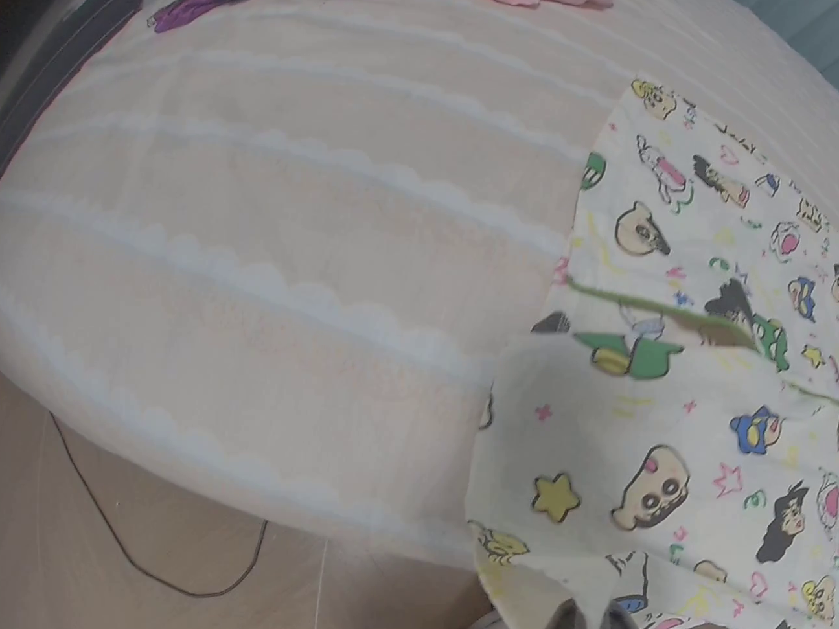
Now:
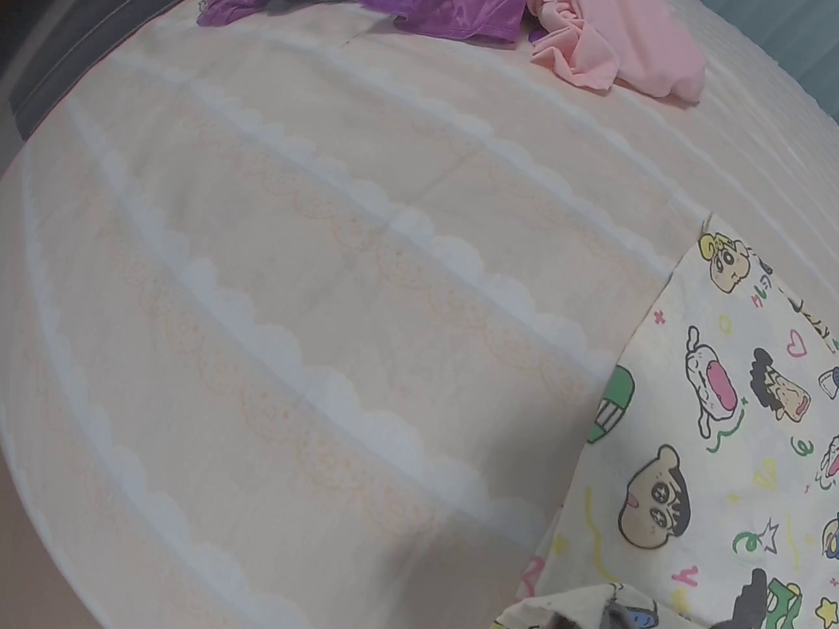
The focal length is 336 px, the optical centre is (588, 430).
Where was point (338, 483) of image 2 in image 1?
[412, 222]
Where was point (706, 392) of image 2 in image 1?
[660, 171]
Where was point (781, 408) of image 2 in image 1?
[724, 191]
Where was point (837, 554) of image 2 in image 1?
[809, 316]
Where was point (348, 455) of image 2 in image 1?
[417, 206]
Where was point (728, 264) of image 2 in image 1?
[658, 102]
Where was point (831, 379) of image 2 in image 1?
[767, 183]
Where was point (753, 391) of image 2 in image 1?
[698, 177]
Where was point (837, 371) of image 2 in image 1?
[770, 177]
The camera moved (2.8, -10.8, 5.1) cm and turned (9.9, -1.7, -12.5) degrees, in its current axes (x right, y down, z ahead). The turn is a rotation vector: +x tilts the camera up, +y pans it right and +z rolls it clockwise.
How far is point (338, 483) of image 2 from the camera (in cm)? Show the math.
Match in image 1: (412, 222)
Lens distortion: too large to triangulate
Depth by eye: about 9.9 cm
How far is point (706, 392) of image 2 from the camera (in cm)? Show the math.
Match in image 1: (660, 171)
Lens distortion: too large to triangulate
Depth by eye: about 17.1 cm
